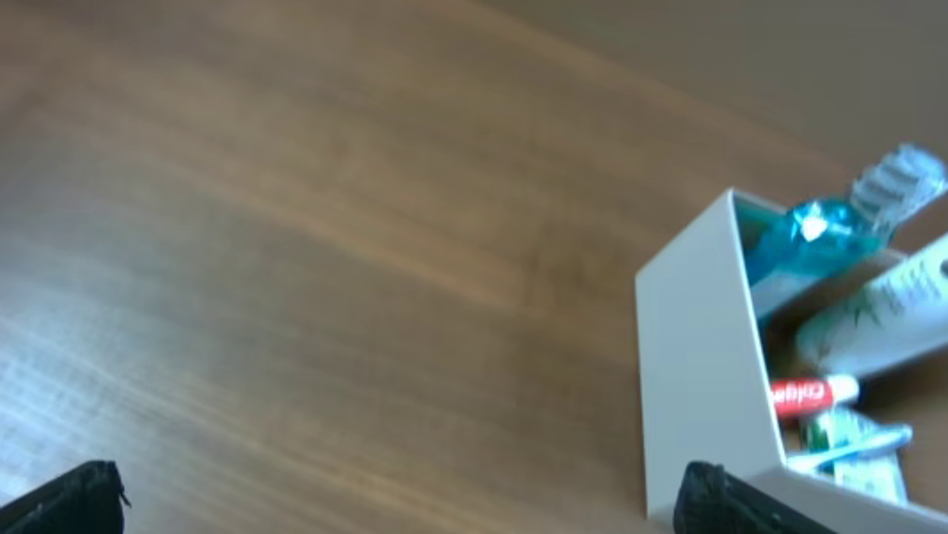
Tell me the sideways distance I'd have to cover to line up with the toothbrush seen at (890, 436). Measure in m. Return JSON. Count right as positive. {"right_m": 0.32}
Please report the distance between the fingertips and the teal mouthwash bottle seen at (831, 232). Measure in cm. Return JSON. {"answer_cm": 33}
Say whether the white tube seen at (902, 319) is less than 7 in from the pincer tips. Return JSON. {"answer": false}
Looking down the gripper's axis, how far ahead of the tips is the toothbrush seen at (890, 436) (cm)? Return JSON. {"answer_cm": 22}
